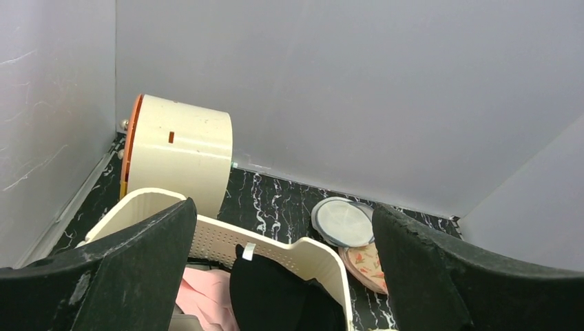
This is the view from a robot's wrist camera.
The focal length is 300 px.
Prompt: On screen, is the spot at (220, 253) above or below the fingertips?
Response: below

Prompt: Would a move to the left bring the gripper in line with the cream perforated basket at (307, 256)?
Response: no

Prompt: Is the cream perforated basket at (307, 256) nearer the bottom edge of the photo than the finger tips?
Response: yes

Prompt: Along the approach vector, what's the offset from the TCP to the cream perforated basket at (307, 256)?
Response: about 13.2 centimeters

